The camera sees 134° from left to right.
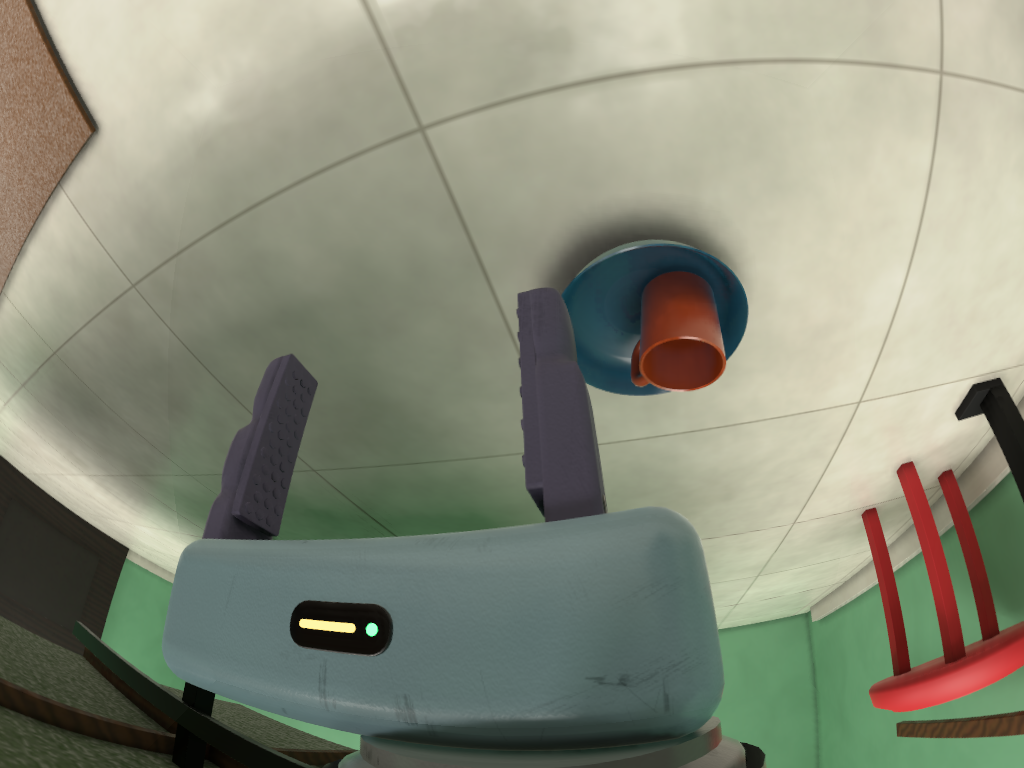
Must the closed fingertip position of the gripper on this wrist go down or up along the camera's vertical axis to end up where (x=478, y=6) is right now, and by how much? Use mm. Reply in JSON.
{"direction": "up", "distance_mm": 262}

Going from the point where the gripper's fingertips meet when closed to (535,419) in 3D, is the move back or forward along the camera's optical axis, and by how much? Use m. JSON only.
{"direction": "back", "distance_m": 0.032}

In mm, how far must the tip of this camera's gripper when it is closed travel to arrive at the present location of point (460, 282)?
347

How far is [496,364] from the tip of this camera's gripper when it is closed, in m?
0.42

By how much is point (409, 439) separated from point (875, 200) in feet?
2.33

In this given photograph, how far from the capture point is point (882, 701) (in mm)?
477

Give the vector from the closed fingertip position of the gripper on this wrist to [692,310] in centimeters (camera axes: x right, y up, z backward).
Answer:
(15.5, 4.6, -24.0)

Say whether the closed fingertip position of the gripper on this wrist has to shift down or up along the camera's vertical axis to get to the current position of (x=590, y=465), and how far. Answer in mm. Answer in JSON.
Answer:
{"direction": "down", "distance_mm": 33}

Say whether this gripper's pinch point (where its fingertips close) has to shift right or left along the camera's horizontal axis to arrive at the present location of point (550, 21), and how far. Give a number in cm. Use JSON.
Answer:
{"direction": "right", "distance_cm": 2.6}

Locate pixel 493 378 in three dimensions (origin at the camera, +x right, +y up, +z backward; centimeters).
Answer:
(-2.4, 0.7, -56.0)

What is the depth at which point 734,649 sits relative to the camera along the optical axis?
2051 mm

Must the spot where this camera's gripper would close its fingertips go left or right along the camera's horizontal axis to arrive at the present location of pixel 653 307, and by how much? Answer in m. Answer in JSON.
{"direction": "right", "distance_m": 0.127}

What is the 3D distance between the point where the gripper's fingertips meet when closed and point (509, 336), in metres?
0.39

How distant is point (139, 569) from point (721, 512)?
4518mm

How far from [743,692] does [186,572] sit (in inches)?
113.41

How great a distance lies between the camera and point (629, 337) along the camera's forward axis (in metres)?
0.48

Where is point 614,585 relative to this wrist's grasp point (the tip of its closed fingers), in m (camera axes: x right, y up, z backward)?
(0.010, -0.044, 0.068)

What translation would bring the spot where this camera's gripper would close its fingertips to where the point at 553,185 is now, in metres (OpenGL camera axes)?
(0.034, 0.156, -0.241)

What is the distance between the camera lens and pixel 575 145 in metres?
0.33

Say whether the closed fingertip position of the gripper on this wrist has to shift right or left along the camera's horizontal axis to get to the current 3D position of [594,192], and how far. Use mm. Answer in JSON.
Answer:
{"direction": "right", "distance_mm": 71}
